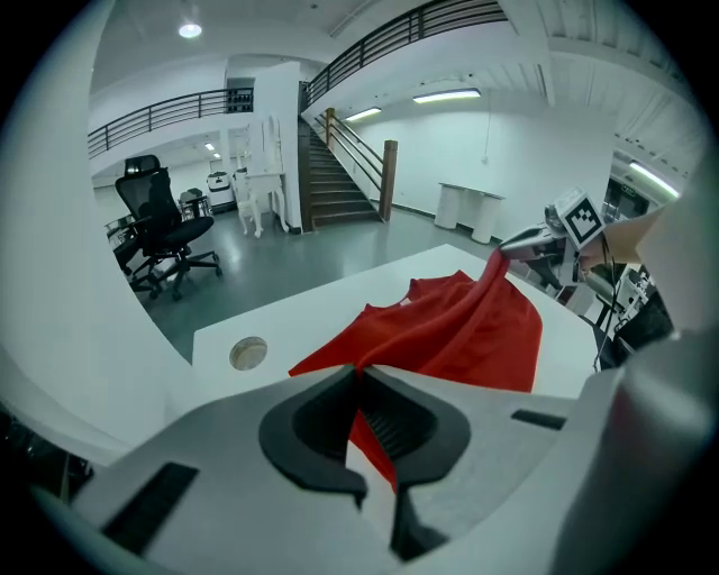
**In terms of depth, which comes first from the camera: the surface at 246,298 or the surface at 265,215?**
surface at 246,298

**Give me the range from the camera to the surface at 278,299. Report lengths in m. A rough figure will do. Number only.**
1.1

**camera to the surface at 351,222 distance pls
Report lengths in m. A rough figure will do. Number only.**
2.5

